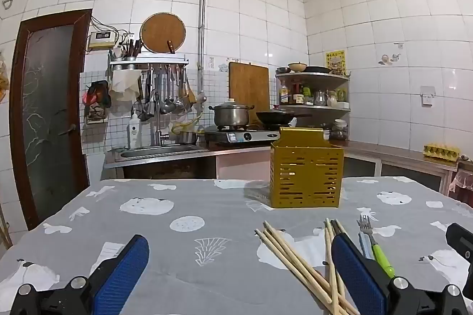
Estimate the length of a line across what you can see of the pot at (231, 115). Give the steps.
Actual size: about 16.2 cm
Opposite edges: (231, 102), (231, 126)
Size in the image = 126 - 102 = 24 px
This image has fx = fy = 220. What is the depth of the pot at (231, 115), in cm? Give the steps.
Distance = focal length * actual size / size in the image = 220 * 16.2 / 24 = 148.5 cm
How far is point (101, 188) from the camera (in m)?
0.530
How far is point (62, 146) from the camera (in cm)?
121.9
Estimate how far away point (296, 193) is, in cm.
45.2
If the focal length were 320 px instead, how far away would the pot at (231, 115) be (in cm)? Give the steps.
Distance = focal length * actual size / size in the image = 320 * 16.2 / 24 = 216.0 cm
